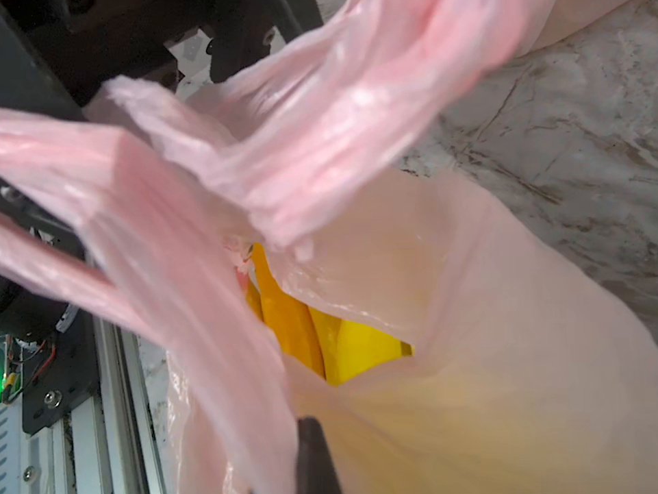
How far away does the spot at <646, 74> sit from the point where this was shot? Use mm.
358 mm
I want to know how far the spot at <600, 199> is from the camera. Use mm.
324 mm
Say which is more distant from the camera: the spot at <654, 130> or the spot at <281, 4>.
the spot at <654, 130>
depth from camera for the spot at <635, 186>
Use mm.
321 mm
